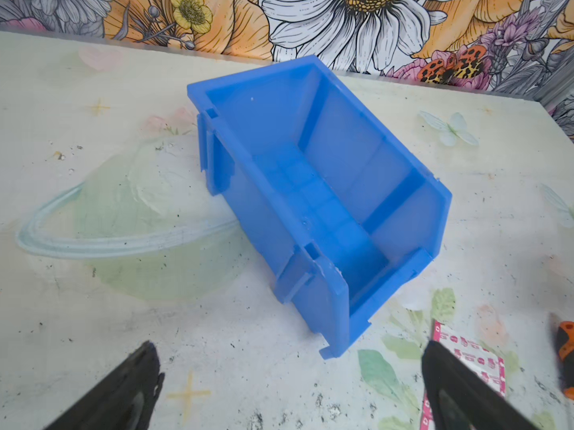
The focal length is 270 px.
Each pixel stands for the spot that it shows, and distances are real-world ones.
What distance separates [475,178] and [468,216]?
0.085 meters

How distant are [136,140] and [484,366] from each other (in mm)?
460

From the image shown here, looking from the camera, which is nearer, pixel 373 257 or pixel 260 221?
pixel 260 221

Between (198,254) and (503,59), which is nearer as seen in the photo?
(198,254)

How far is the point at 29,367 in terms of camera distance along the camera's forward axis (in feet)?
0.692

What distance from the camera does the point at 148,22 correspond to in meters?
0.416

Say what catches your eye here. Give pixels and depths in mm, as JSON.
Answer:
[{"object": "bin", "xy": [246, 207], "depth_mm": 259}]

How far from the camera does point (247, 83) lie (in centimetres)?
25.6

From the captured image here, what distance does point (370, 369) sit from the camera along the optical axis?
0.263 metres

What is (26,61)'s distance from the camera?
34.7 cm

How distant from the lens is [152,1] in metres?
0.393

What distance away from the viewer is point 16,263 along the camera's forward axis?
0.241 m

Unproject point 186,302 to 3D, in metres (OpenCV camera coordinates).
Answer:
(-0.094, 0.076, 0.255)

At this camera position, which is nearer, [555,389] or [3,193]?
[3,193]

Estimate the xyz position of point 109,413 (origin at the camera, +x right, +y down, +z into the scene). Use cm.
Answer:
(-4.5, 4.8, 7.2)

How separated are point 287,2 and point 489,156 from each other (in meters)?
0.429

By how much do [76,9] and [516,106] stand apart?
85.4cm

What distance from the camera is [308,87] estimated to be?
0.307m
